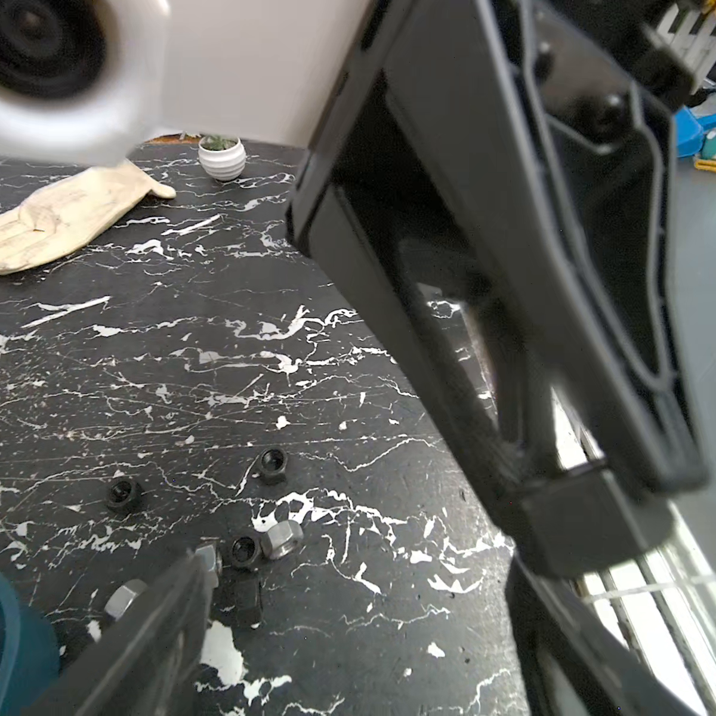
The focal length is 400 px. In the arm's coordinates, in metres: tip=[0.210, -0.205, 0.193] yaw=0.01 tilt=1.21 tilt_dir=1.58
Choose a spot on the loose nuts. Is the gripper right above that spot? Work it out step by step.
Loose nuts: pixel (283, 540)
Where the gripper would land: (356, 672)
Offset right in the image ≈ -0.046 m
Offset up in the image ≈ 0.059 m
Image right, in the arm's axes = (cos(yaw), sin(yaw)) = (cos(0.01), sin(0.01)) = (1.000, 0.010)
Image up, in the arm's axes = (-sin(yaw), cos(yaw)) = (-0.010, 1.000)
Move = offset right · image right + offset up · image up = -0.046 · (1.000, 0.010) + 0.059 · (-0.010, 1.000) = (-0.047, 0.059) m
Goal = tip + move = (0.210, -0.205) + (-0.047, 0.059) = (0.163, -0.146) m
Length of the move = √((-0.047)² + 0.059²) = 0.075 m
Lined up (within 0.02 m)? 0.075 ≥ 0.02, so no
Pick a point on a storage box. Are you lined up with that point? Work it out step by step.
Storage box: pixel (11, 620)
Where the gripper would land: (356, 672)
Offset right in the image ≈ -0.162 m
Offset up in the image ≈ 0.012 m
Image right, in the arm's axes = (cos(yaw), sin(yaw)) = (cos(0.01), sin(0.01)) = (1.000, 0.010)
Image up, in the arm's axes = (-sin(yaw), cos(yaw)) = (-0.010, 1.000)
Move = offset right · image right + offset up · image up = -0.162 · (1.000, 0.010) + 0.012 · (-0.010, 1.000) = (-0.162, 0.010) m
Goal = tip + move = (0.210, -0.205) + (-0.162, 0.010) = (0.048, -0.195) m
Length of the move = √((-0.162)² + 0.010²) = 0.162 m
Lined up (within 0.02 m)? 0.162 ≥ 0.02, so no
